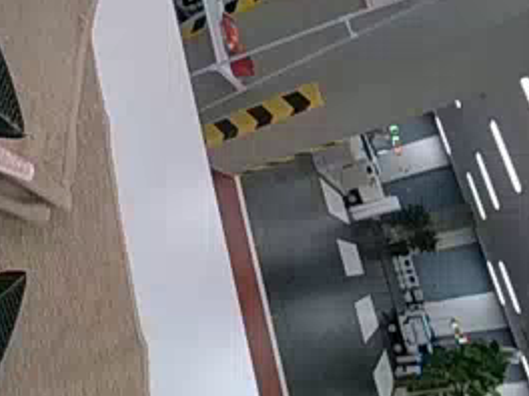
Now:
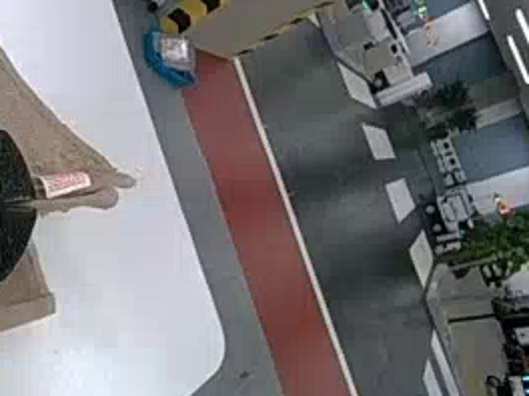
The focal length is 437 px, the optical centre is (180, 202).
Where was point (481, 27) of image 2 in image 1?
[443, 159]
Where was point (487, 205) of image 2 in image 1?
[443, 327]
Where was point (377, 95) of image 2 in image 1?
[350, 209]
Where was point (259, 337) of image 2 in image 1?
out of view
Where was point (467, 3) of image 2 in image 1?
[432, 136]
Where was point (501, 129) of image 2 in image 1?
[458, 254]
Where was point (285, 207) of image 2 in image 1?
[267, 327]
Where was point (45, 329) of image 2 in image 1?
out of view
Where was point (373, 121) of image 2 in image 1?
[346, 236]
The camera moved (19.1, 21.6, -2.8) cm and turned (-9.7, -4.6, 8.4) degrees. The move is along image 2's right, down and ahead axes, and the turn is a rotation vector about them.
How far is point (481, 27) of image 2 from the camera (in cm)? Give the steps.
In image 1: (443, 159)
Lens distortion: small
With the camera's turn undone = (443, 159) rotated by (9.7, 4.6, -8.4) degrees = (490, 33)
Disparity in x = 490 - 481 = 9 px, too small to triangulate
Estimated depth ≈ 1084.0 cm
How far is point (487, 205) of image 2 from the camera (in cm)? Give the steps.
In image 1: (443, 327)
Lens distortion: small
With the camera's turn undone = (443, 327) rotated by (9.7, 4.6, -8.4) degrees = (496, 212)
Disparity in x = 496 - 487 = 9 px, too small to triangulate
Estimated depth ≈ 1164.1 cm
